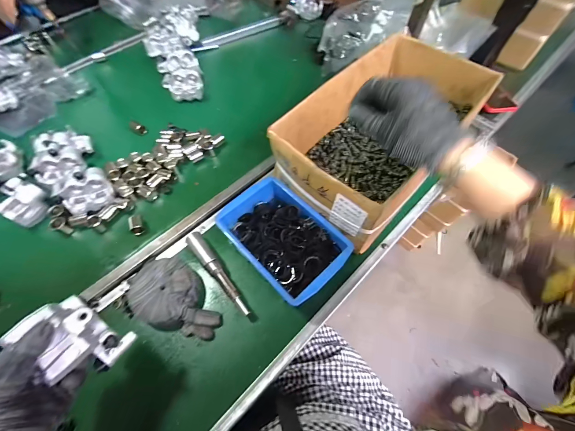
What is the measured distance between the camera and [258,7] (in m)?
0.890

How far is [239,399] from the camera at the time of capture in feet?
1.186

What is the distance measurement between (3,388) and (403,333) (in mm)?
1163

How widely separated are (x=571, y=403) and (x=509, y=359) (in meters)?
0.959

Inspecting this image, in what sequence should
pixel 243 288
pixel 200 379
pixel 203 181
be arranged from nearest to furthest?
pixel 200 379
pixel 243 288
pixel 203 181

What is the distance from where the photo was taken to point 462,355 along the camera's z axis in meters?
1.024

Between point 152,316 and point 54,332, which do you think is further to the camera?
point 152,316

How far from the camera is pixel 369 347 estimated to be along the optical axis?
43.01 inches

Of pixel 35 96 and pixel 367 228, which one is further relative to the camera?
pixel 35 96

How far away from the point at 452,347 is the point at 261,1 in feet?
4.908

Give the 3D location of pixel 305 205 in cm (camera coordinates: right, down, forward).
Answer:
(3.1, -1.8, 45.2)

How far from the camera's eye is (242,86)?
2.322ft

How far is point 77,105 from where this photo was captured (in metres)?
0.637

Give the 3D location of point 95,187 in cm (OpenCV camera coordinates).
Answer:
(-36.5, -5.4, 49.5)

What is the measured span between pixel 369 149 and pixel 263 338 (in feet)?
1.366

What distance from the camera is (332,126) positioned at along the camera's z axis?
553mm

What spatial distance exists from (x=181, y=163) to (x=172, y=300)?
29.5 centimetres

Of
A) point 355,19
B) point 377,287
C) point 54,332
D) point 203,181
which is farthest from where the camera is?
point 377,287

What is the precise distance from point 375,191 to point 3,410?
515 millimetres

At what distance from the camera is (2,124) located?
1.950 ft

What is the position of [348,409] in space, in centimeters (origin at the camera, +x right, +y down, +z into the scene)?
(9.4, 30.0, 40.2)

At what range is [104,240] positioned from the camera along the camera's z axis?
49.0cm

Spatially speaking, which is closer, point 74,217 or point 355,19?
point 74,217
